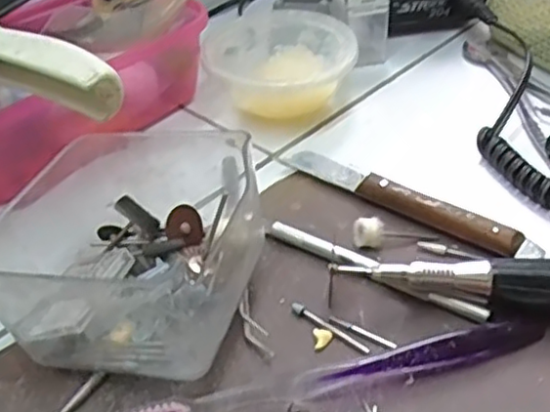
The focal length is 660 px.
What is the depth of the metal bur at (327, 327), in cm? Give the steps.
Endpoints: (291, 305), (369, 354)
Actual size ≈ 4.1 cm
Size in the image = √((369 − 291)² + (354 − 305)²) = 92 px
Distance from the camera = focal length × actual size ÷ size in the image = 660 × 4.1 ÷ 92 = 29.4 cm
